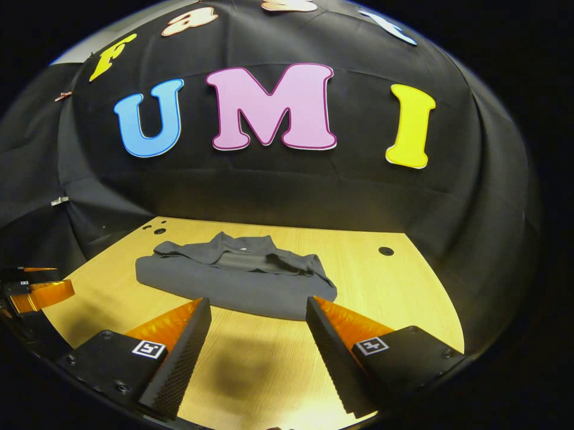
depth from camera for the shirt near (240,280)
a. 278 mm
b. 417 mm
b
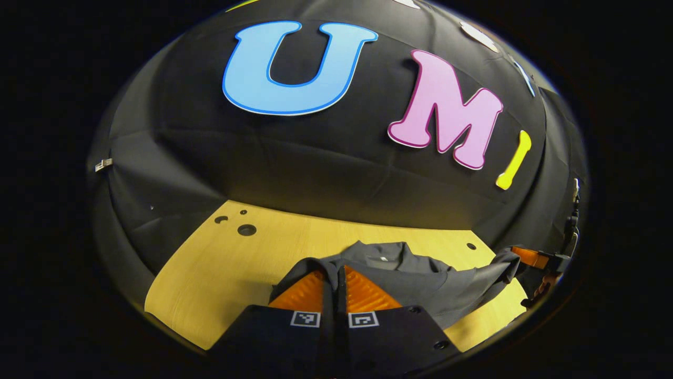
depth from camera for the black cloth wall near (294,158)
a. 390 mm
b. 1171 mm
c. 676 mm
a
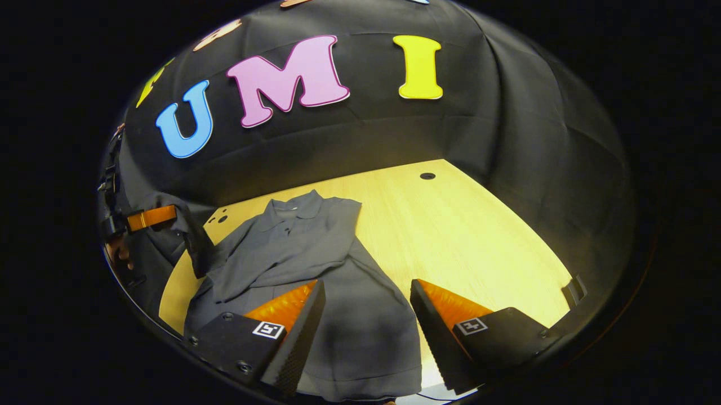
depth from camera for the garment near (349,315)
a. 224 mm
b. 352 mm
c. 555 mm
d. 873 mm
a
